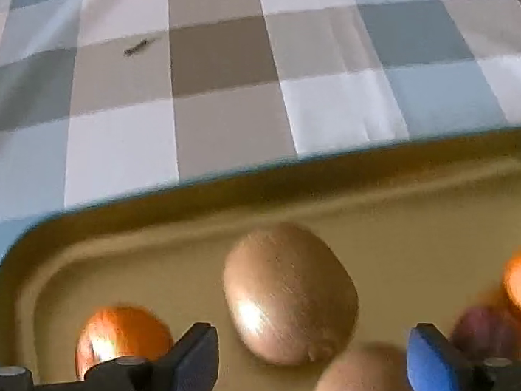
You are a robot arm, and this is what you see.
Tapping the gold tray located at (423, 223) on its left edge sends it which way, away from the centre or toward the centre of the image?
A. toward the centre
B. away from the centre
B.
Would someone who claims the gold tray located at (423, 223) lies right of the image centre be mistaken?
A. yes
B. no
B.
